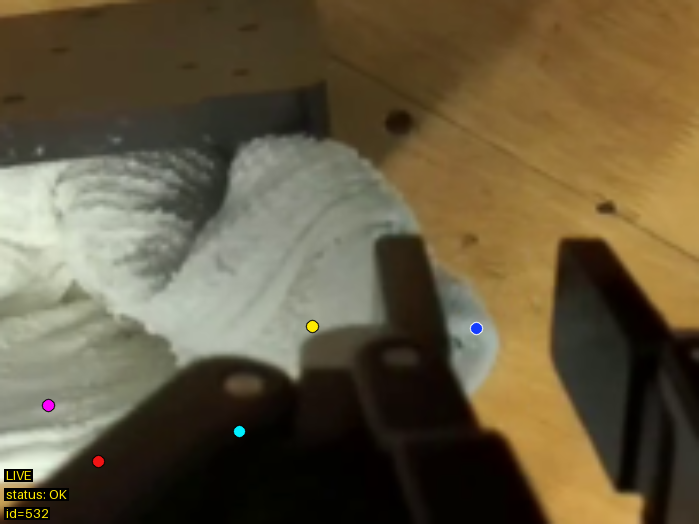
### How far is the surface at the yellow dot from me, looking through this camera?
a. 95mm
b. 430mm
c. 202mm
c

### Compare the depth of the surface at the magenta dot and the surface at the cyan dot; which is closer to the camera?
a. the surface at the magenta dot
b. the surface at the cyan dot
b

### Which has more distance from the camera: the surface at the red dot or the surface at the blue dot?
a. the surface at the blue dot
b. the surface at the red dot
a

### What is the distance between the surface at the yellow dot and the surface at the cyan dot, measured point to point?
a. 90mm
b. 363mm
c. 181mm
a

